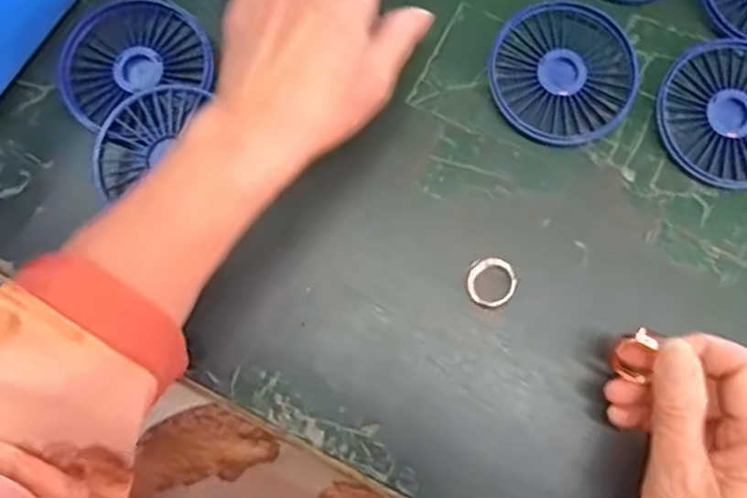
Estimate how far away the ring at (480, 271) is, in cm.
38.0
